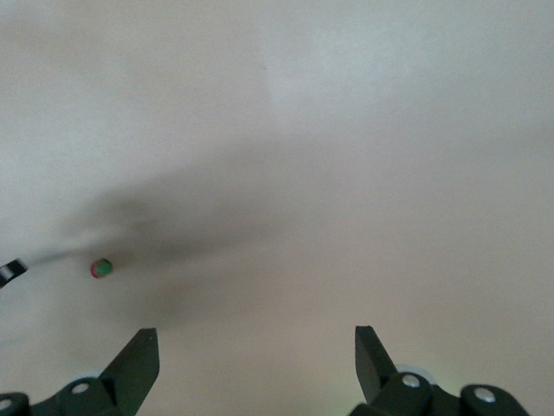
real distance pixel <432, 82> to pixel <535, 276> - 373mm
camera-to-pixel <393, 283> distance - 576mm
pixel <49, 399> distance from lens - 107mm
